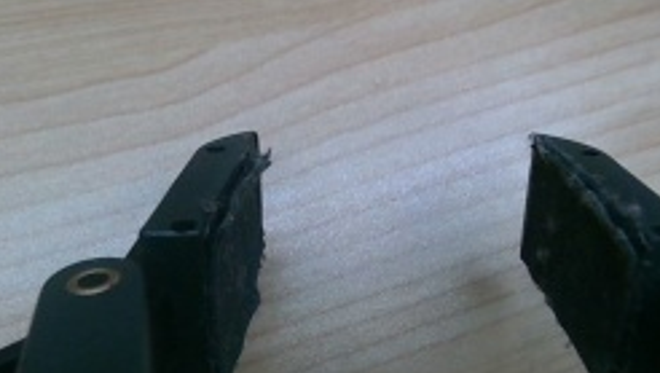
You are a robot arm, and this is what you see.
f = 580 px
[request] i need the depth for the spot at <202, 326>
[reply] 73 millimeters
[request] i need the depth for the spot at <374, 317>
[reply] 110 millimeters
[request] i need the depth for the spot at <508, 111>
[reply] 133 millimeters
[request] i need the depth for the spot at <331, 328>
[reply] 108 millimeters
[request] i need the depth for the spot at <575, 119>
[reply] 133 millimeters
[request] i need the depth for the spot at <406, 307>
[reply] 111 millimeters
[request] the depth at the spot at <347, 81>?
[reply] 134 millimeters
